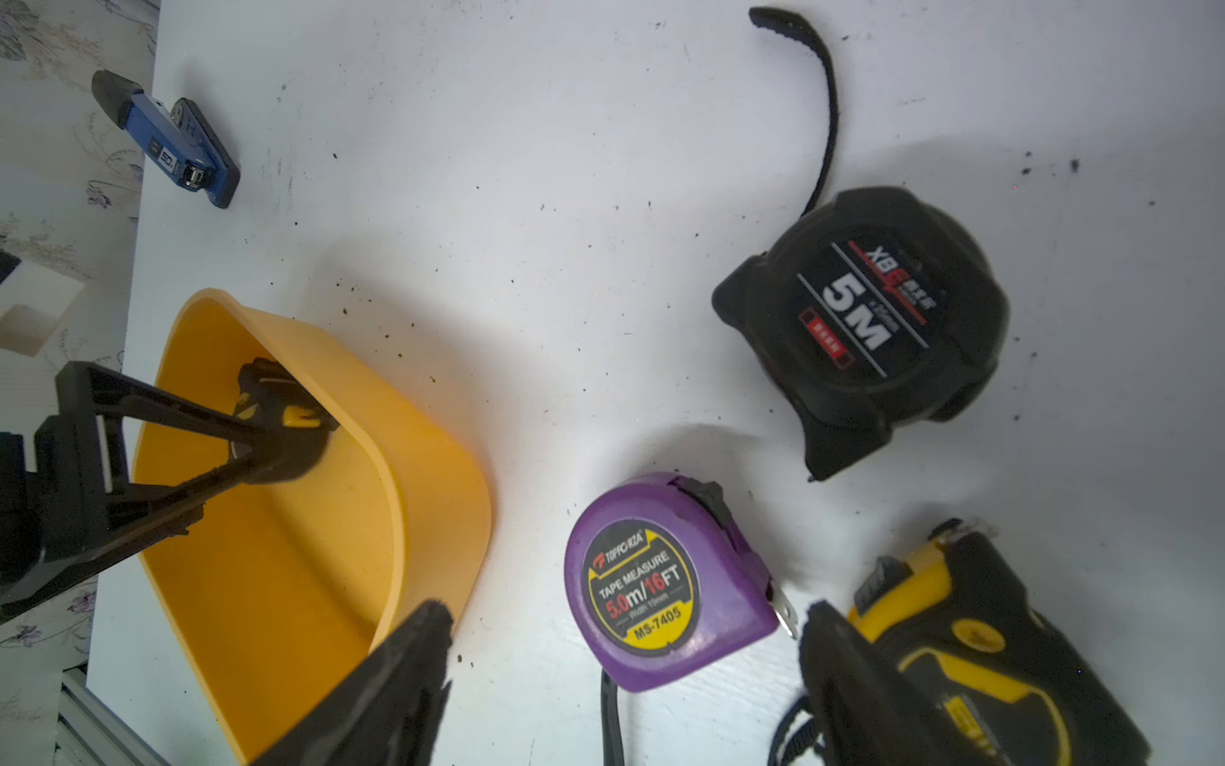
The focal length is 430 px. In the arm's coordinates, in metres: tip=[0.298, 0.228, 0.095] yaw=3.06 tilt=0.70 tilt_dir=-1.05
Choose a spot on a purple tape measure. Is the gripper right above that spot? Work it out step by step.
Purple tape measure: pixel (674, 597)
Going straight down, the gripper lands at: (690, 555)
Error right in the image: about -0.006 m
Error up in the image: about -0.014 m
Image right, in the arm's axes = (cos(yaw), sin(yaw)) = (cos(3.06), sin(3.06)) = (-0.997, 0.082)
Image up, in the arm's axes = (-sin(yaw), cos(yaw)) = (-0.082, -0.997)
Move = error right * image right + error up * image up = -0.006 * (-0.997, 0.082) + (-0.014) * (-0.082, -0.997) = (0.007, 0.013) m
New position = tip + move = (0.298, 0.228) + (0.007, 0.013) = (0.305, 0.241) m
Length of the move = sqrt(0.007^2 + 0.013^2) = 0.015 m
Lined up (within 0.02 m)? 0.015 < 0.02, so yes
